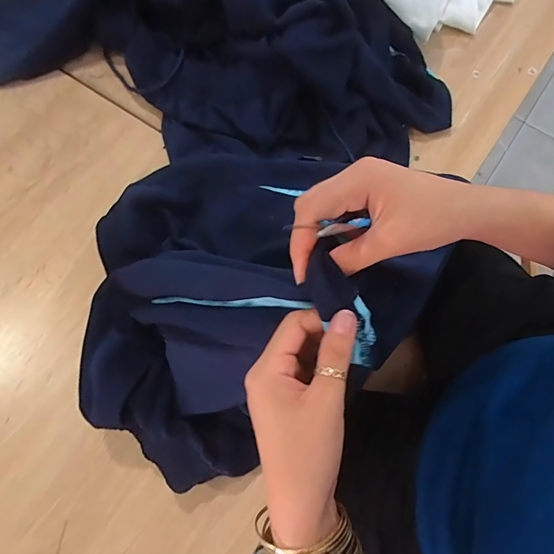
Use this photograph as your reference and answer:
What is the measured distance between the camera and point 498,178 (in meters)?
1.257

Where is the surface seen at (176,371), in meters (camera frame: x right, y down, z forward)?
(-0.087, 0.085, 0.353)

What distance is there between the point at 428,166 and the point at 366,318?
304mm

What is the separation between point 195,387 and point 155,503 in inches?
5.48

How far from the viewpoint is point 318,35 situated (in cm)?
40.1

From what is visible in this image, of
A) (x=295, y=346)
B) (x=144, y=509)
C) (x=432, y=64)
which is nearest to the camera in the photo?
(x=295, y=346)

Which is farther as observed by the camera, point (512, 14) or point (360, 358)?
point (512, 14)

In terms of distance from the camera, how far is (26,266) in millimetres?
472

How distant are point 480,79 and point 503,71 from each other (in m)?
0.038

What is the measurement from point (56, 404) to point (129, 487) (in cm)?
11.6

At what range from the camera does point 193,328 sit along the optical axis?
326 millimetres

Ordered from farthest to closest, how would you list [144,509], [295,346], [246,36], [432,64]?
[432,64], [246,36], [144,509], [295,346]

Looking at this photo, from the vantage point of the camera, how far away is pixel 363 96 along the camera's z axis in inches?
17.56

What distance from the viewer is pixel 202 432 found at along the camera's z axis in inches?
14.27

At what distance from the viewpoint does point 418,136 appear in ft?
1.532

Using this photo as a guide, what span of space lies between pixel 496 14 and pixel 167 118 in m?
0.470

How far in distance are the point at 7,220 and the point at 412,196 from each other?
483 millimetres

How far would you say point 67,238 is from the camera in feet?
1.567

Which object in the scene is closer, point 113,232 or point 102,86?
point 113,232

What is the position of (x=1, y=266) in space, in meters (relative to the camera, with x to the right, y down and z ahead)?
(-0.309, -0.011, 0.475)

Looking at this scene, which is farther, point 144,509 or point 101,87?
point 101,87

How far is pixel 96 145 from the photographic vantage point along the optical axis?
51.1cm

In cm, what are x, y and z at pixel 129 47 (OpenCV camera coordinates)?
(-17.9, -28.7, 50.7)
